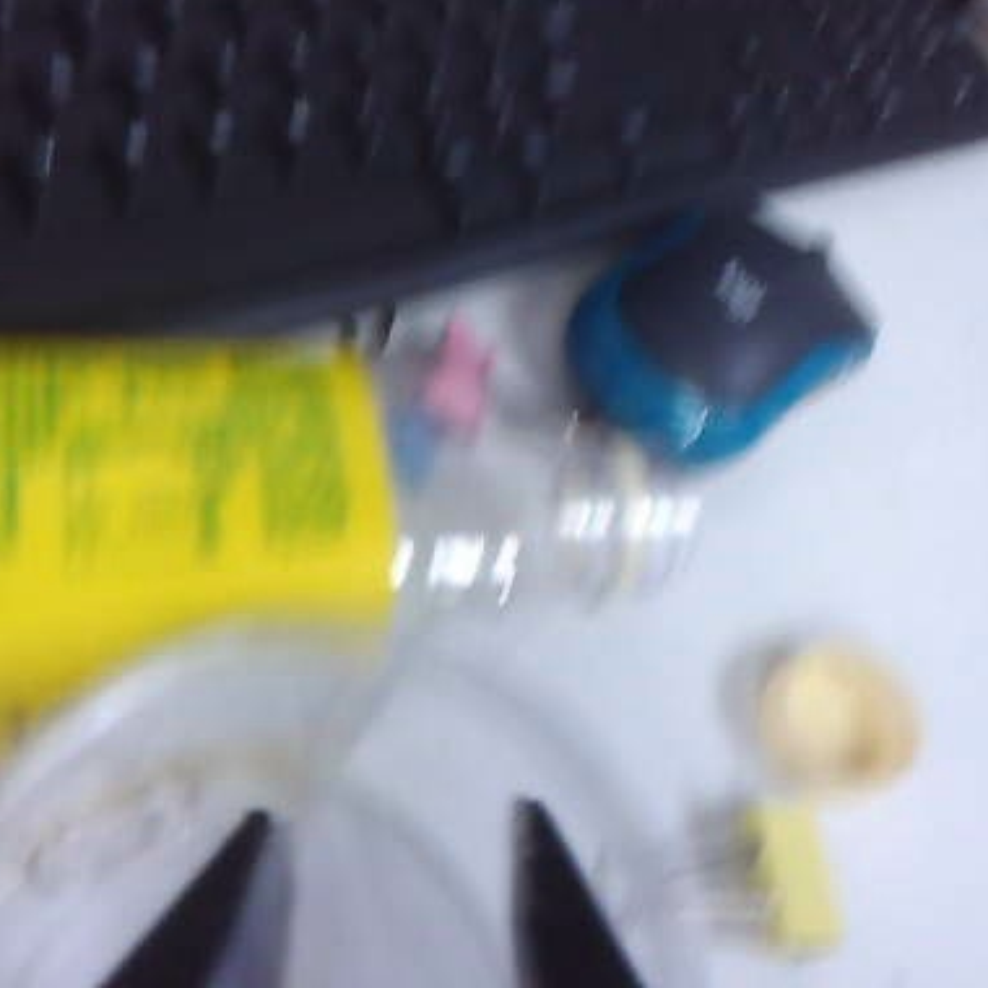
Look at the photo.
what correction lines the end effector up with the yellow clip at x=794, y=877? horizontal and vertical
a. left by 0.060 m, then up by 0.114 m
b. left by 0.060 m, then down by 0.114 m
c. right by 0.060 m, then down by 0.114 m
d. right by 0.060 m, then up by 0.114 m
c
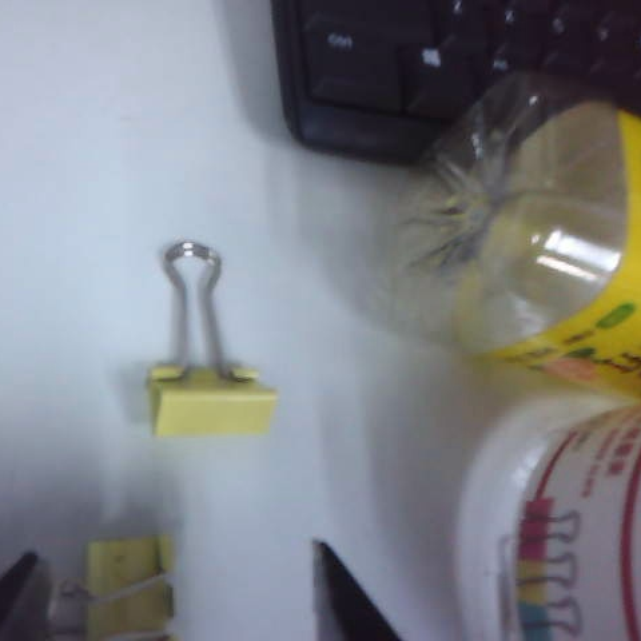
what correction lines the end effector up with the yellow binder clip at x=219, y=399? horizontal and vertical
Right by 0.005 m, then up by 0.002 m
